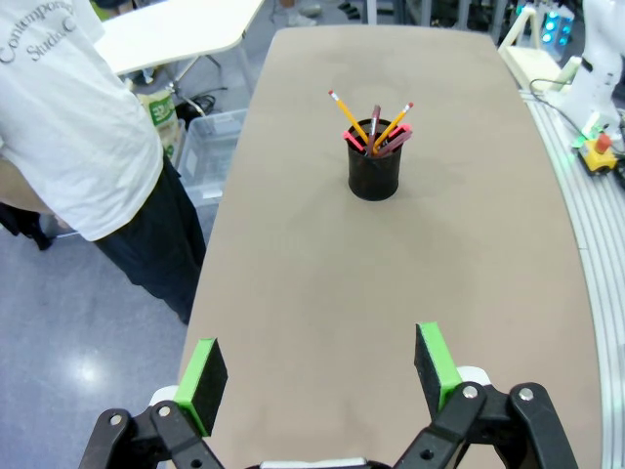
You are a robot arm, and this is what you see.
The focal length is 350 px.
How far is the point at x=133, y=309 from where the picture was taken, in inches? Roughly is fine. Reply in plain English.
The distance from the camera to the point at x=133, y=309 is 59 inches.
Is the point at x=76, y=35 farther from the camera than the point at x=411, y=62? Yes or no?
no
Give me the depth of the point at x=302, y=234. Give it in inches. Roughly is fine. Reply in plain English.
The depth of the point at x=302, y=234 is 21 inches.
